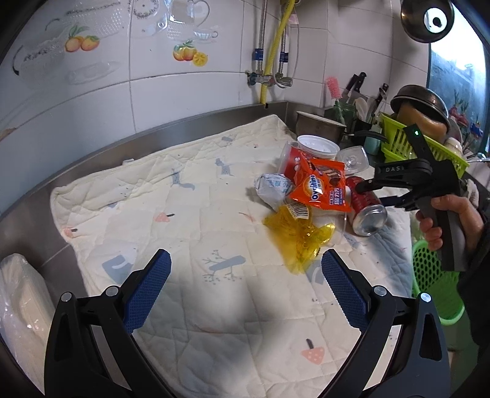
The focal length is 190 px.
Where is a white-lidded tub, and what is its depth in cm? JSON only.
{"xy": [306, 150], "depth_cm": 35.5}
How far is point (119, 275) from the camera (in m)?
0.184
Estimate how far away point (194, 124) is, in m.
0.395
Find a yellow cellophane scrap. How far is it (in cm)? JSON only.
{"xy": [296, 236], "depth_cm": 22.7}
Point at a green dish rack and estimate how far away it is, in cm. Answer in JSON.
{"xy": [404, 141], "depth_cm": 46.4}
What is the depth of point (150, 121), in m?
0.322
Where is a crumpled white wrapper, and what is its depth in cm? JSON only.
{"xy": [272, 189], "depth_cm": 29.7}
